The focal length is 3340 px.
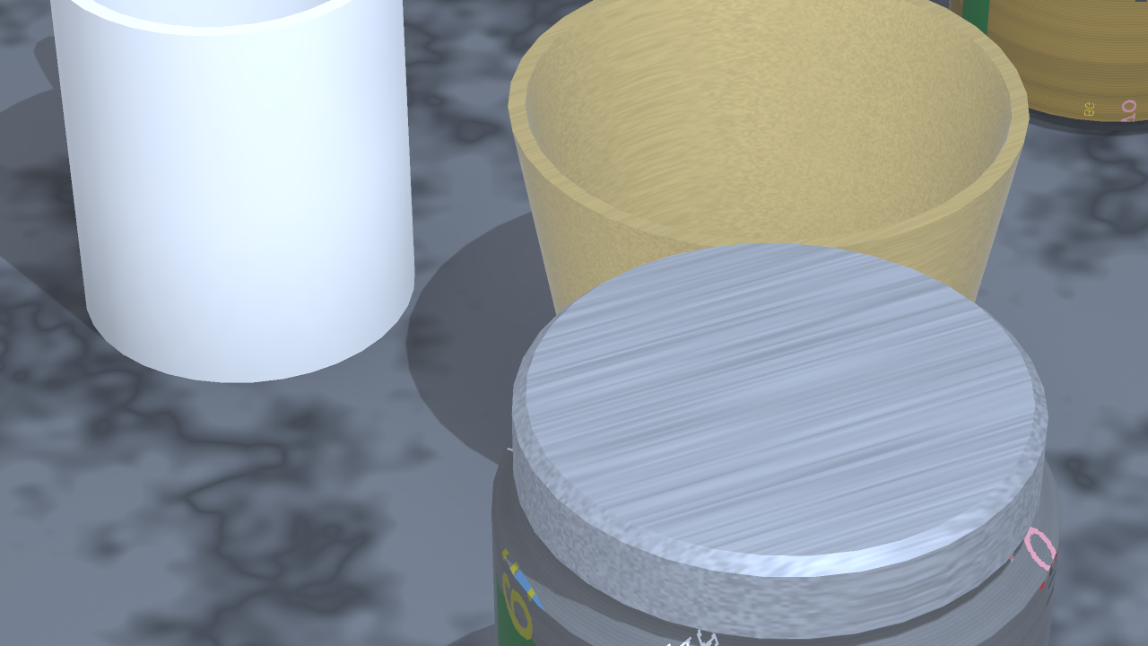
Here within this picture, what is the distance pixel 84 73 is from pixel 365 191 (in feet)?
0.188

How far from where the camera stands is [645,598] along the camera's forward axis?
1.486 feet

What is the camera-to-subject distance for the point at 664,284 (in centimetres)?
49.3

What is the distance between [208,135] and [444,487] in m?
0.078

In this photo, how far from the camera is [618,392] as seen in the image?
0.472 m

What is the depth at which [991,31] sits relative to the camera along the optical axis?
70.6 cm

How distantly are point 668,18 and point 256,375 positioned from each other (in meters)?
0.106

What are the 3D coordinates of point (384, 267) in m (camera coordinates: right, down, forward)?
(-0.037, -0.011, 0.646)

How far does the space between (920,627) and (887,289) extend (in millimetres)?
59

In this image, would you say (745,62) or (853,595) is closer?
(853,595)

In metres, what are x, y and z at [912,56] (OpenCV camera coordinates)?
(0.062, -0.049, 0.609)

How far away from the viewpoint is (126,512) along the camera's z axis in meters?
0.611

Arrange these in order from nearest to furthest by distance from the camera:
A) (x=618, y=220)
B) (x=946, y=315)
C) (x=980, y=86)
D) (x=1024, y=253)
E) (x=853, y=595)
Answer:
1. (x=853, y=595)
2. (x=946, y=315)
3. (x=618, y=220)
4. (x=980, y=86)
5. (x=1024, y=253)

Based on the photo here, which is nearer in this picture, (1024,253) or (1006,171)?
(1006,171)

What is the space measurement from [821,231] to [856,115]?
1.00 inches

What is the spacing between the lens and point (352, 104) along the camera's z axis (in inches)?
24.29

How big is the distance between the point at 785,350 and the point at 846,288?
0.059ft

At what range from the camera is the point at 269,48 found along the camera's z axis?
0.599 meters

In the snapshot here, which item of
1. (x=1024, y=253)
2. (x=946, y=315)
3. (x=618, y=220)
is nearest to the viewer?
(x=946, y=315)

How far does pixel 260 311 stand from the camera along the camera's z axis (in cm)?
63.3

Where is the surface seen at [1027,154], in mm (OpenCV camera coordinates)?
(95, -35, 703)

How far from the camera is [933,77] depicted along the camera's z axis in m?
0.607

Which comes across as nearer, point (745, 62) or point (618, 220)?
point (618, 220)
